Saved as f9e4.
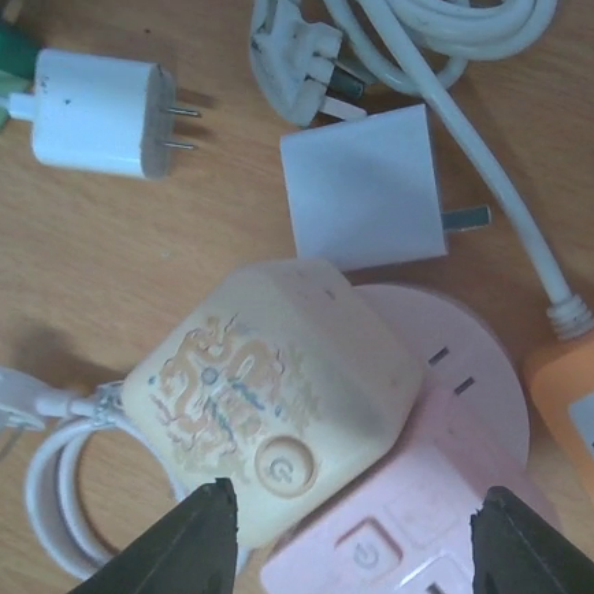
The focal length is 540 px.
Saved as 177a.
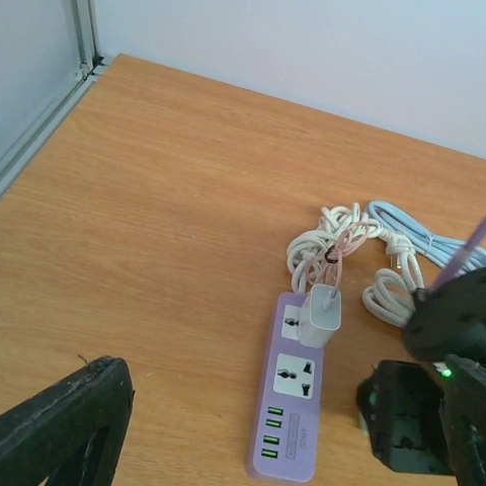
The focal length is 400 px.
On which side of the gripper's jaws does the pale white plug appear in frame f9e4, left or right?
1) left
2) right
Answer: 1) left
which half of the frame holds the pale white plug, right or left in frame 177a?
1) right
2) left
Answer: 1) right
